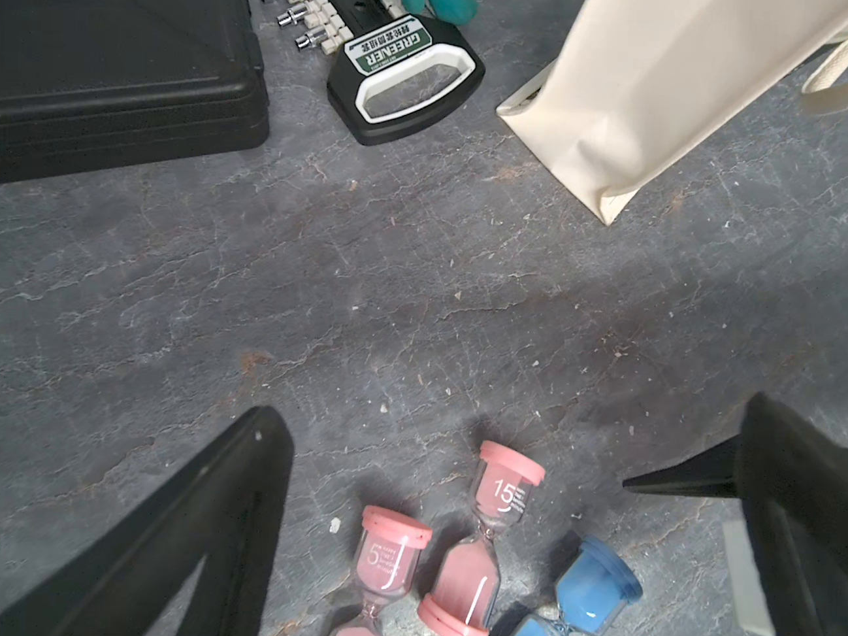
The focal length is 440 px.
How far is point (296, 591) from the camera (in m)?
0.261
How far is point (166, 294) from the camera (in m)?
0.304
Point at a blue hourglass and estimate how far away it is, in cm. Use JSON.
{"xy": [598, 586], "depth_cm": 27.1}
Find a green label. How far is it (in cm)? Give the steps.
Pixel: (402, 38)
Endpoints: (352, 61), (425, 28)
Apparent span = √((425 - 352)² + (61 - 28)²) = 80 px
Physical span ≈ 6.6 cm
Depth = focal length · physical span / apparent span = 440 · 6.6 / 80 = 36.3 cm
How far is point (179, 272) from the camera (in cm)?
31.1
